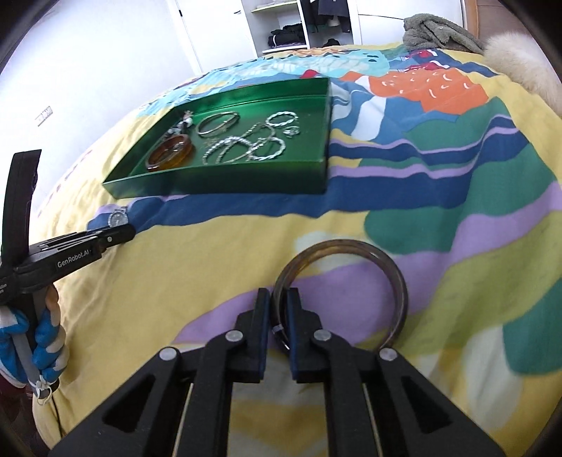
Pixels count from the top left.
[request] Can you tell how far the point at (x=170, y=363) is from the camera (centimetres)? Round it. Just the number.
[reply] 6
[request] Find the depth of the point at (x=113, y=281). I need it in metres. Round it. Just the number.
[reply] 0.17
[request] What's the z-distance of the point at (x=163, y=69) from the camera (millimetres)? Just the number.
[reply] 1538
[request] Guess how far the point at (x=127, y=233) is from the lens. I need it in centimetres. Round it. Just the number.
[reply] 19
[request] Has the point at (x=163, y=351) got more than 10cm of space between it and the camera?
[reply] No.
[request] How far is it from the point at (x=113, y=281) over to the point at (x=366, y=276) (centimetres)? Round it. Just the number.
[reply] 22
